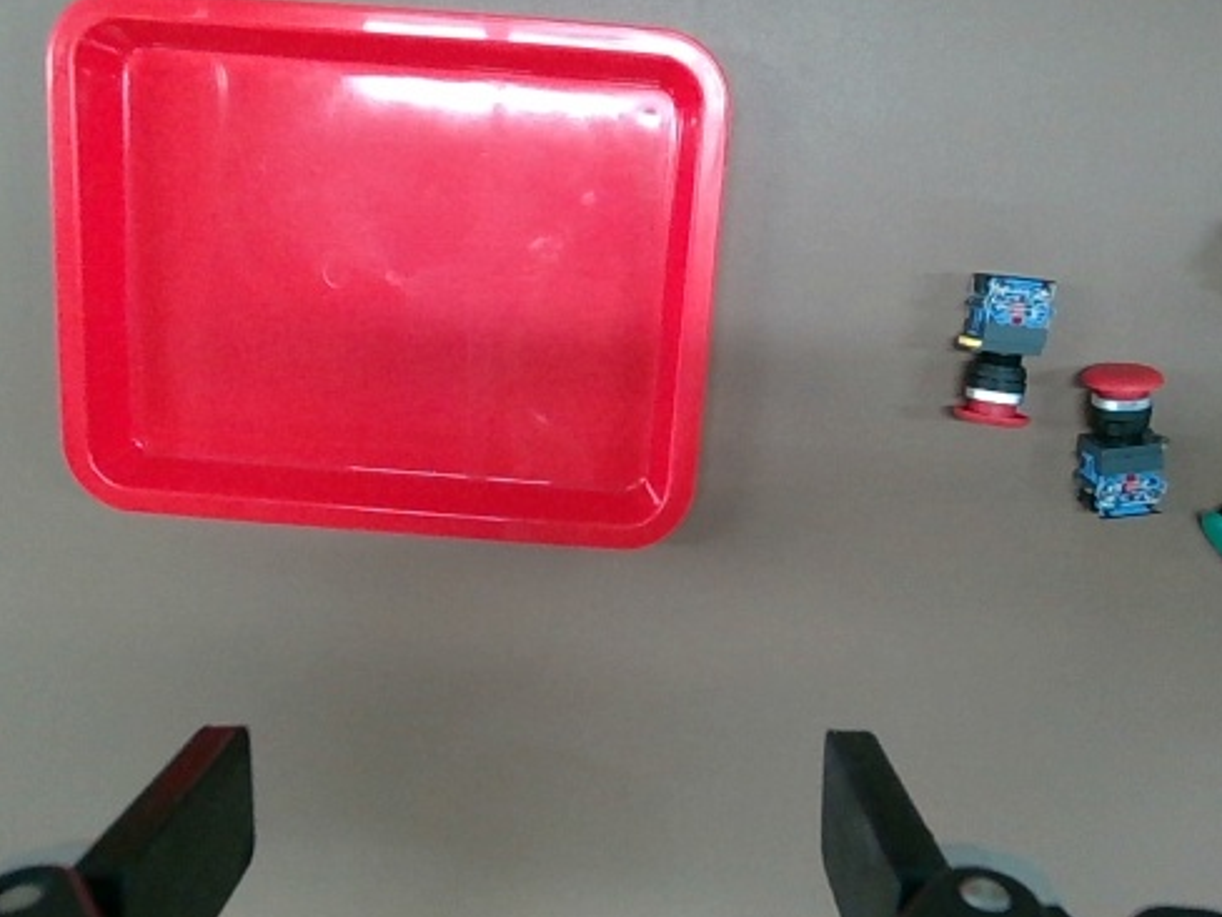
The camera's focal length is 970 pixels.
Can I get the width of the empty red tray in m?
About 0.327 metres.
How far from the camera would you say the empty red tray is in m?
About 0.526 metres.
